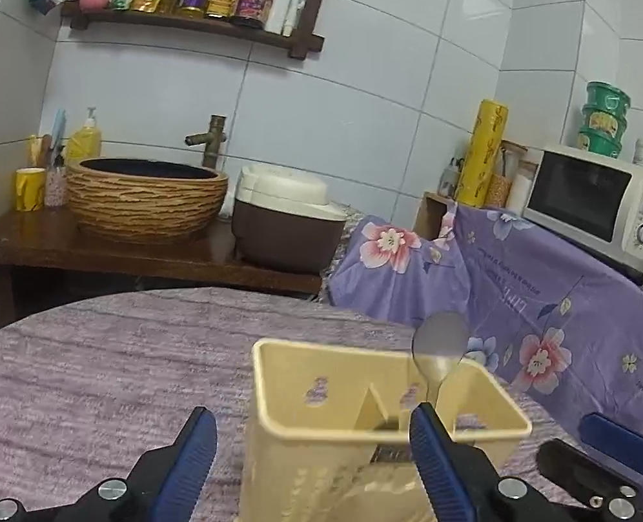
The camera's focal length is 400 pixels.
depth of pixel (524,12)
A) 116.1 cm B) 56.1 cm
A) 116.1 cm
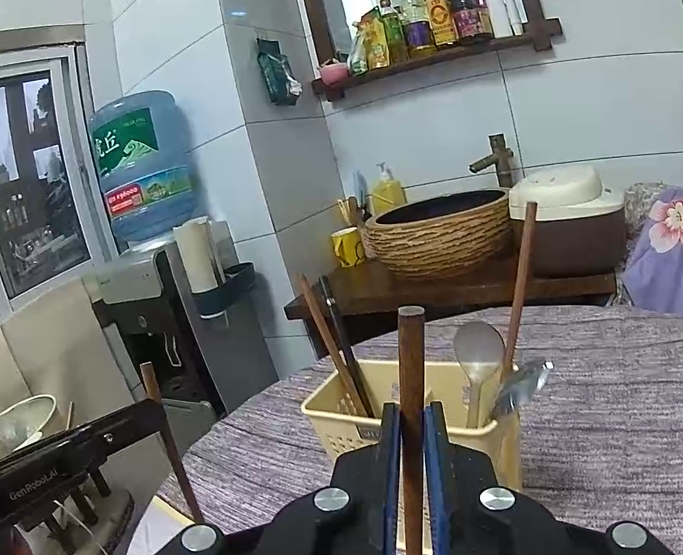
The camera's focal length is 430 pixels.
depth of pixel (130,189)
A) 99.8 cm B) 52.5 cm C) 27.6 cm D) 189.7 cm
A) 99.8 cm
